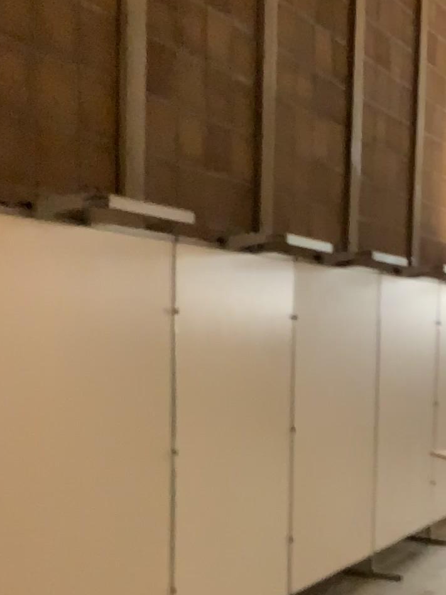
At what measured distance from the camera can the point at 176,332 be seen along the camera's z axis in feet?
14.1

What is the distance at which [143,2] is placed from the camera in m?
4.51

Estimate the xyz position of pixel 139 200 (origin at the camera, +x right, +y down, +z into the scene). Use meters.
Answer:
(-0.36, -0.41, 4.43)

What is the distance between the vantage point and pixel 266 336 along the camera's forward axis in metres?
4.92

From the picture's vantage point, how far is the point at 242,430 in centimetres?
474

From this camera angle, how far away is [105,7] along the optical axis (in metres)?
4.30

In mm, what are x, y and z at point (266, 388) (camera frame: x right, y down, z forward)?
(209, 442, 4902)

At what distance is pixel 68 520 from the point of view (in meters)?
3.64

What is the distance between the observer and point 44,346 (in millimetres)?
3553

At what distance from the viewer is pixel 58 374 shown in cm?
361

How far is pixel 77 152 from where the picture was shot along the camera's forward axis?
4.15 m
